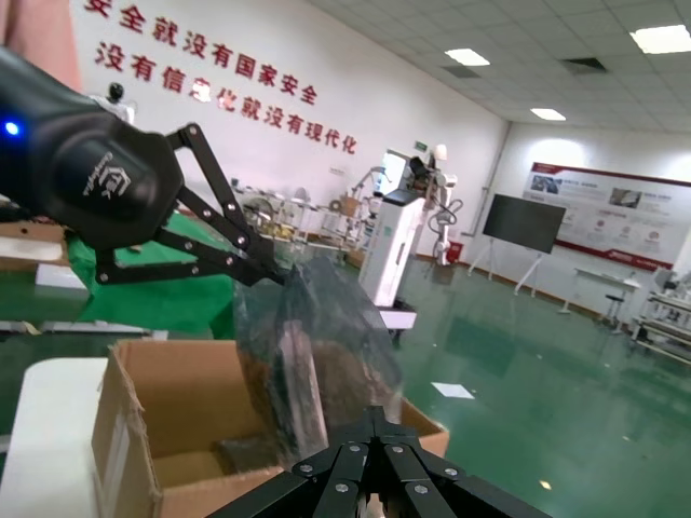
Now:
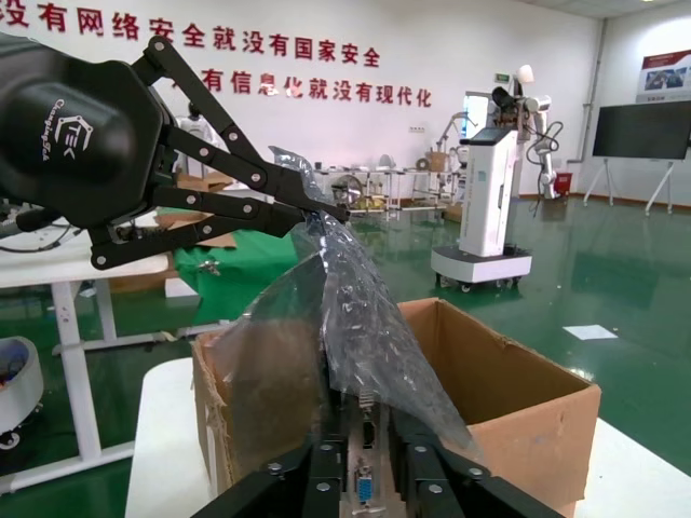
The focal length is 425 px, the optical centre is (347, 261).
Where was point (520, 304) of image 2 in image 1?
[399, 355]
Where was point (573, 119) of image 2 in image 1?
[473, 197]
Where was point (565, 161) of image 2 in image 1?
[459, 232]
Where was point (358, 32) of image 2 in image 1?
[302, 68]
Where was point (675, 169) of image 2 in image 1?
[542, 261]
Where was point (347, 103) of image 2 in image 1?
[276, 129]
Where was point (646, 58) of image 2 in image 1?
[535, 163]
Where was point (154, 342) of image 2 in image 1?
[11, 332]
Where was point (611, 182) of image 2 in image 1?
[493, 260]
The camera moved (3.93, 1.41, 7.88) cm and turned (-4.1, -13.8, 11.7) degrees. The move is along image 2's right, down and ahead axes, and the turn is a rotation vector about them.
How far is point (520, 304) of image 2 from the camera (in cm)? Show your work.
Match in image 1: (399, 355)
Lens distortion: small
With the camera's turn undone = (399, 355) rotated by (4.1, 13.8, -11.7) degrees = (523, 305)
Parallax in x = 523 − 520 = 3 px, too small to triangulate
Depth ≈ 298.3 cm
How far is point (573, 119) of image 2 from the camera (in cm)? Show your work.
Match in image 1: (473, 197)
Lens distortion: small
With the camera's turn undone = (473, 197) rotated by (4.1, 13.8, -11.7) degrees = (576, 118)
Parallax in x = 576 − 573 = 3 px, too small to triangulate
Depth ≈ 715.0 cm
